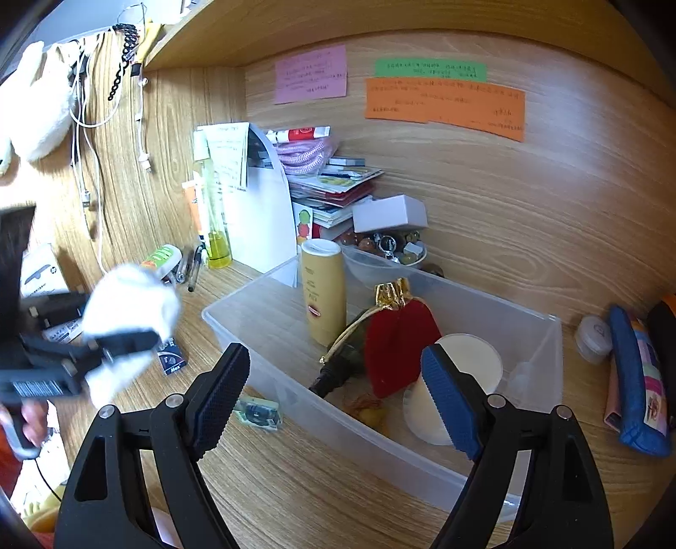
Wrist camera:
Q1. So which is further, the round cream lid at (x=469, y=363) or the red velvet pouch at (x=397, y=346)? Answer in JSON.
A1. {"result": "red velvet pouch"}

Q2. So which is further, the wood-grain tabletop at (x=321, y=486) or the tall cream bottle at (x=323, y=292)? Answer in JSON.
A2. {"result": "tall cream bottle"}

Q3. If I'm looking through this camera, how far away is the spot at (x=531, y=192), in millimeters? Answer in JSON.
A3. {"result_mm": 227}

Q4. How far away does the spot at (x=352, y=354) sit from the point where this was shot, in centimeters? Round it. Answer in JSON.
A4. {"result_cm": 20}

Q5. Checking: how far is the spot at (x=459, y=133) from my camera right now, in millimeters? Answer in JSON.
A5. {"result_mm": 249}

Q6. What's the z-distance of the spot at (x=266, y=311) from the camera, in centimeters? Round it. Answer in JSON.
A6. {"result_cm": 30}

